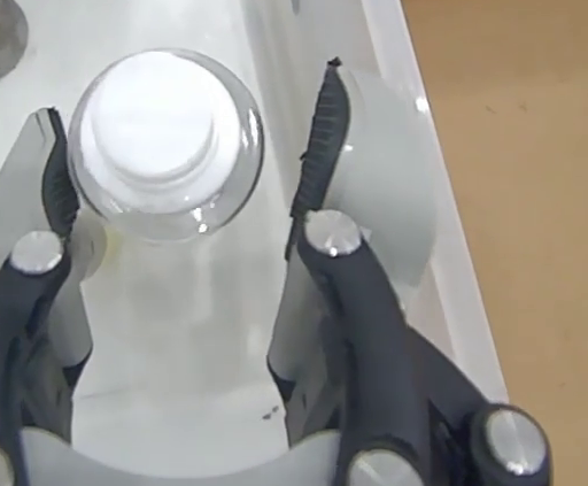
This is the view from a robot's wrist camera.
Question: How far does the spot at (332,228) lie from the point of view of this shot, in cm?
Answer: Around 9.4 cm.

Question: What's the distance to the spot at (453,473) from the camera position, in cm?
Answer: Around 8.0 cm.

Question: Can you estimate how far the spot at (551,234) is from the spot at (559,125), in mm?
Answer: Around 40 mm.

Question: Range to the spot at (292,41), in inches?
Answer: Around 6.4 in.

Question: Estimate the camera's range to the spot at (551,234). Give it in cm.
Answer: Around 21.6 cm.

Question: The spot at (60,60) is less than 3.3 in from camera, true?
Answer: No.

